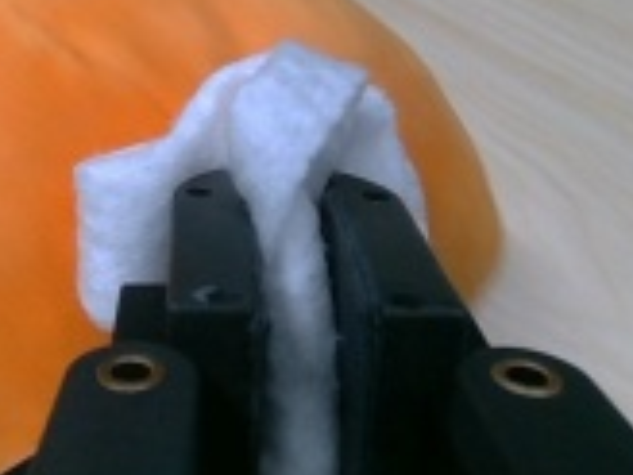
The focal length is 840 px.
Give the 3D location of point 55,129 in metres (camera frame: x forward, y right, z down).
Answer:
(0.102, -0.033, -0.014)

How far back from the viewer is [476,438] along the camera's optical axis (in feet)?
0.22

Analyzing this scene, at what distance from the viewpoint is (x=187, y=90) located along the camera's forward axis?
0.11 meters

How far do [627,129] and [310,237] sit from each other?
0.508ft

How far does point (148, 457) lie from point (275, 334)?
0.03 metres

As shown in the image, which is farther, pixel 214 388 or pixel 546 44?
pixel 546 44

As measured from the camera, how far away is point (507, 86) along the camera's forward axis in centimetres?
23.3

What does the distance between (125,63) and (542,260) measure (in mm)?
124

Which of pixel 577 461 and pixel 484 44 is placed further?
pixel 484 44

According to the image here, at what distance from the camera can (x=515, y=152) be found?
22.0 cm

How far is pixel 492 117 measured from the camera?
8.94 inches

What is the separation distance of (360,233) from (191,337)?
2.3cm

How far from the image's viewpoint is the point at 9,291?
101 mm

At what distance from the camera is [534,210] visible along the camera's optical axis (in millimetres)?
210

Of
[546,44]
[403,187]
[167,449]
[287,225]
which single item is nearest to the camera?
[167,449]

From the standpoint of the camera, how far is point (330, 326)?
90mm

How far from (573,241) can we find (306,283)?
0.424ft

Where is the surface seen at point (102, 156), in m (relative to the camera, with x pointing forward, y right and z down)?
(0.101, -0.026, -0.010)

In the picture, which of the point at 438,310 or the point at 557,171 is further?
the point at 557,171

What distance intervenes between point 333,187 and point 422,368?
0.03 metres

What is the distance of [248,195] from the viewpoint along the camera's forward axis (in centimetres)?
9.5

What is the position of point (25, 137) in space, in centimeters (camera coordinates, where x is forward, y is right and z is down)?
(10.1, -3.6, -1.3)

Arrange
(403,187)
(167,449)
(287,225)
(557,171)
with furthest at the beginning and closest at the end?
(557,171) → (403,187) → (287,225) → (167,449)
